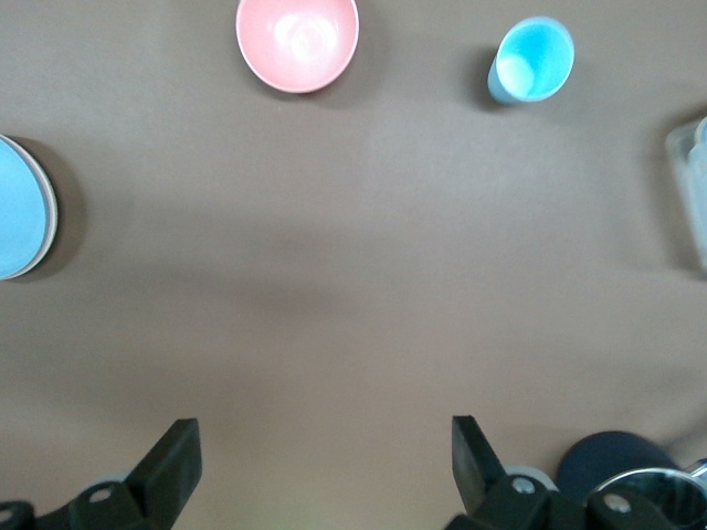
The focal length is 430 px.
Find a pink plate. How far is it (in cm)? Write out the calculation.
Position in the image: (298, 43)
Opposite edges: (240, 46), (355, 46)
Size in the image = 355 - 240 = 115 px
Real size ≈ 13.2 cm
Depth = focal length × real size / size in the image = 430 × 13.2 / 115 = 49.4 cm
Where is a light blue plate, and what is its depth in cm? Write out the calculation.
Position in the image: (28, 201)
Opposite edges: (28, 155), (28, 271)
Size in the image = 271 - 155 = 116 px
Real size ≈ 15.2 cm
Depth = focal length × real size / size in the image = 430 × 15.2 / 116 = 56.3 cm
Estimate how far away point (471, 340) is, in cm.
57.4
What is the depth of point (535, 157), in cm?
53.0
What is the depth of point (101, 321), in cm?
60.5
